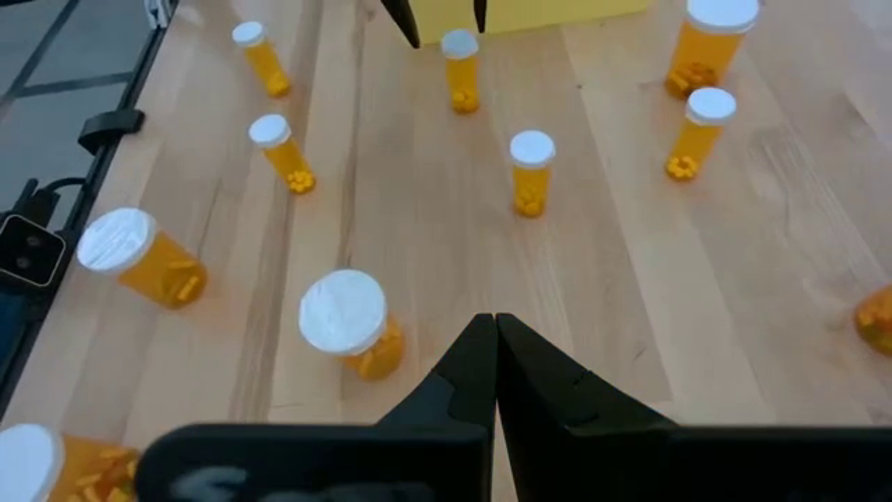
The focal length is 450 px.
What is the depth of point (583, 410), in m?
0.061
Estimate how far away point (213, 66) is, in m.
0.458
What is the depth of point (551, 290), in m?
0.287
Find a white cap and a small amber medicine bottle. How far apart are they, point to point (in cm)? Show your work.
White cap: pixel (119, 236), depth: about 27.1 cm
Small amber medicine bottle: pixel (349, 325), depth: about 22.2 cm
Difference across the image: about 15.8 cm
Depth difference = 27.1 - 22.2 = 4.9 cm
Total distance = sqrt(difference across the image^2 + depth difference^2) = sqrt(15.8^2 + 4.9^2) = 16.5 cm
